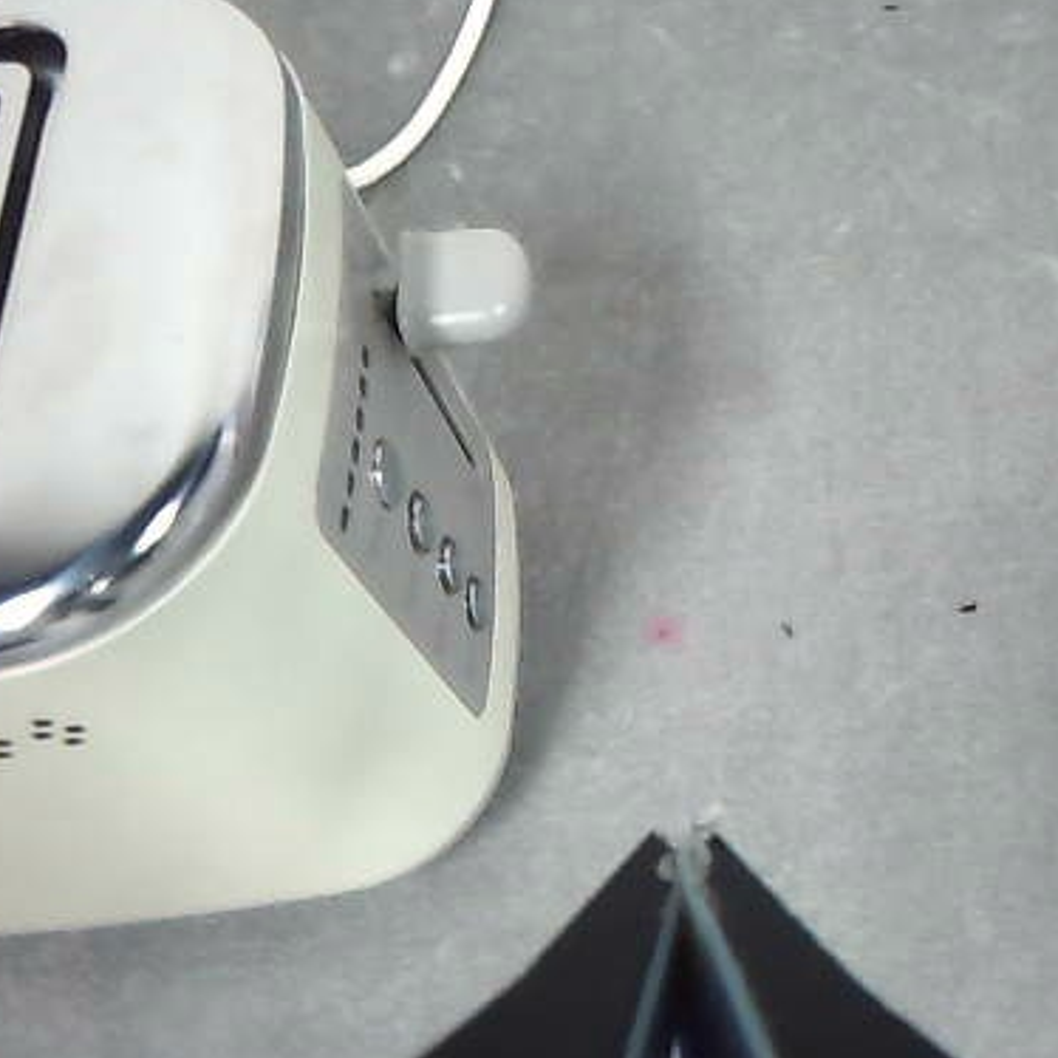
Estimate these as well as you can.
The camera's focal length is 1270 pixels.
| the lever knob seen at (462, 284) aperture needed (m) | 0.029 |
